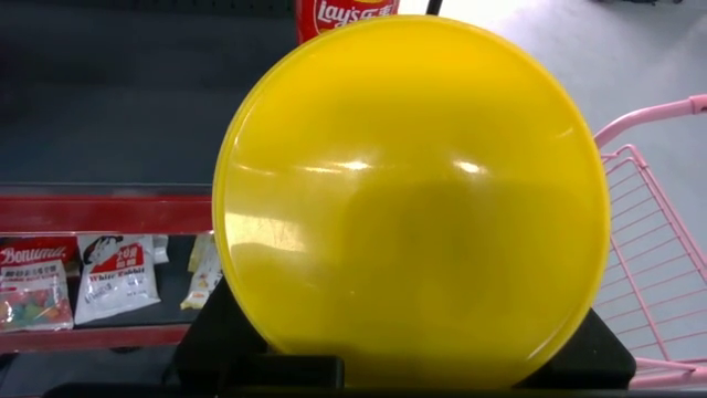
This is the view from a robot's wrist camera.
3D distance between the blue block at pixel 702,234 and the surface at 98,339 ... Not in view.
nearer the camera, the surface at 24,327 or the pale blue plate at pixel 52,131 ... Not visible.
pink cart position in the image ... 663,253
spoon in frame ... False.
